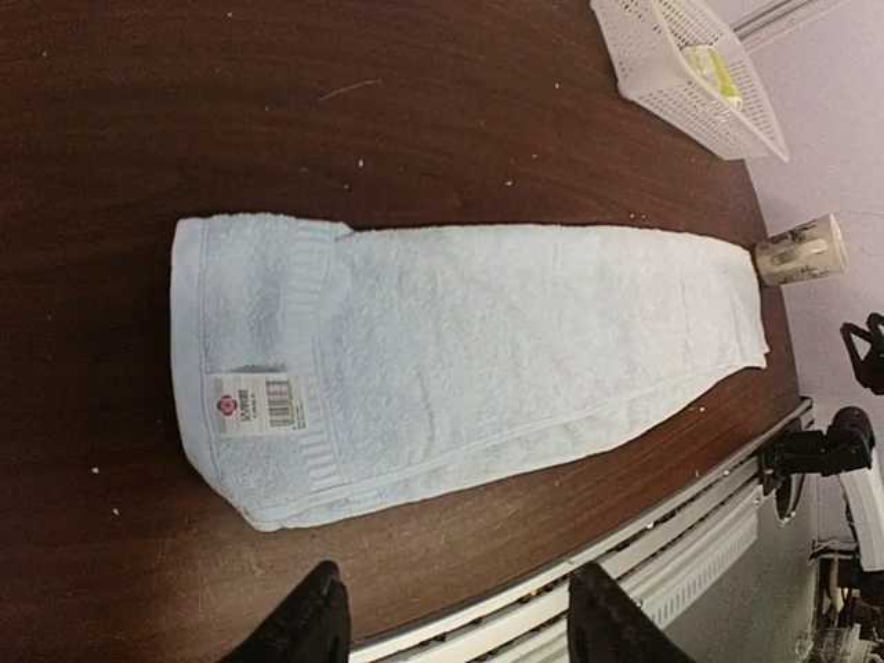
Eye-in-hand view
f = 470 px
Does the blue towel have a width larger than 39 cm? No.
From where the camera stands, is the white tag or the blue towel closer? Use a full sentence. Of the blue towel and the white tag, the one nearer the lens is the white tag.
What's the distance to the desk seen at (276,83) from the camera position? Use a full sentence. The desk lies at roughly 25.6 cm from the camera.
